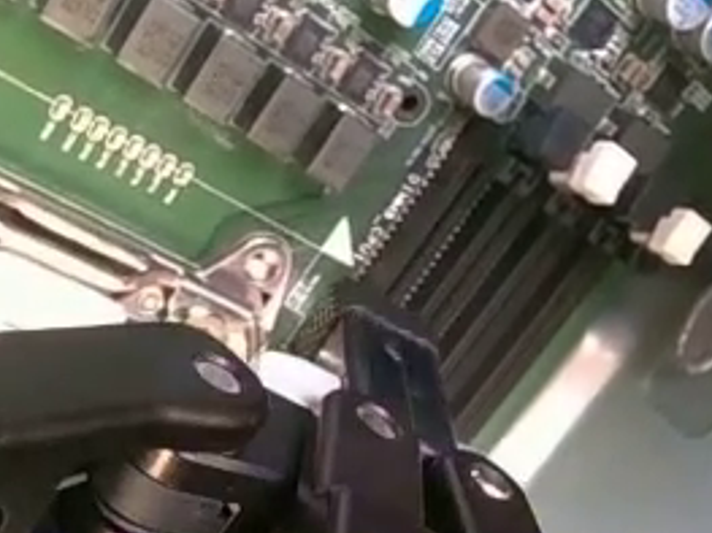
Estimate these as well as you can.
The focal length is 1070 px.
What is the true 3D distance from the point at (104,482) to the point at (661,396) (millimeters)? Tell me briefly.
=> They're about 115 mm apart.
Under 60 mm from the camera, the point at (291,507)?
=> No.
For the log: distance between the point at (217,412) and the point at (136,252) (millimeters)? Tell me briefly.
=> About 56 mm, straight-line.
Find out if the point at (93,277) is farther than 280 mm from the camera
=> No.
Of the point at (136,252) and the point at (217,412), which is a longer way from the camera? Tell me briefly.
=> The point at (136,252) is further away.
